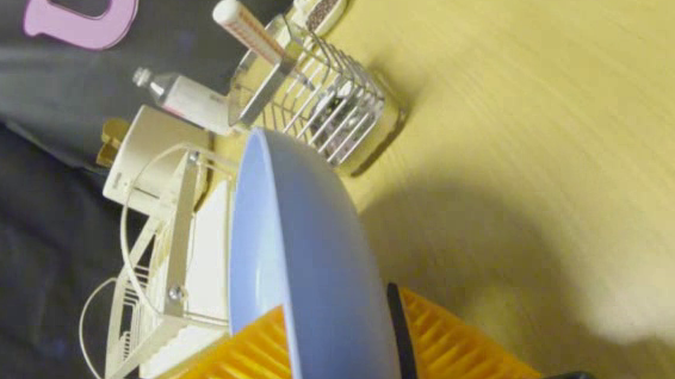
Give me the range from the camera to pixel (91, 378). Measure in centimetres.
Maybe 72.8 centimetres.
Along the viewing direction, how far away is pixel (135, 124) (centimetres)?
About 60.8 centimetres.
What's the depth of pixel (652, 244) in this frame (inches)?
4.7 inches, roughly.
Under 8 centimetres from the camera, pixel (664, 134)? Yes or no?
no
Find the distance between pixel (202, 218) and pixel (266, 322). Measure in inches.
Close to 18.7 inches.
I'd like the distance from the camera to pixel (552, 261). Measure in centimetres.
Pixel (552, 261) sits about 15.5 centimetres away.
